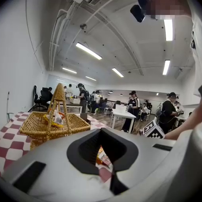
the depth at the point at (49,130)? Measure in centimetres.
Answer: ~10.1 centimetres
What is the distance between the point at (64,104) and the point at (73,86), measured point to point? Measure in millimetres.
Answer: ~5302 millimetres
